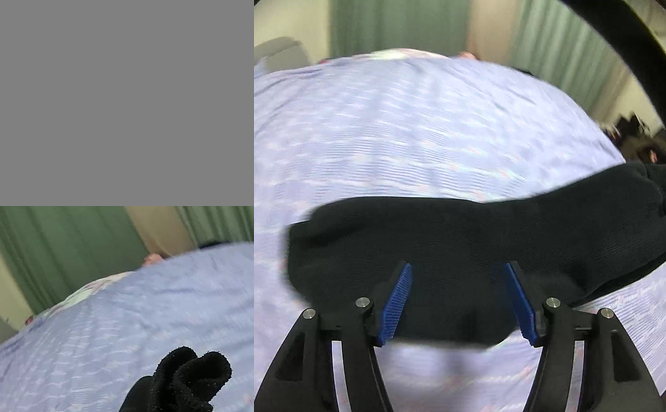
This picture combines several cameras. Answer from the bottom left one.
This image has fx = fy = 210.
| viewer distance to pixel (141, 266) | 7ft |
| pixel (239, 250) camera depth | 3ft |
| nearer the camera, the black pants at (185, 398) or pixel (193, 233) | the black pants at (185, 398) |
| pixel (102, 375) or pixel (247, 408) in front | pixel (247, 408) |
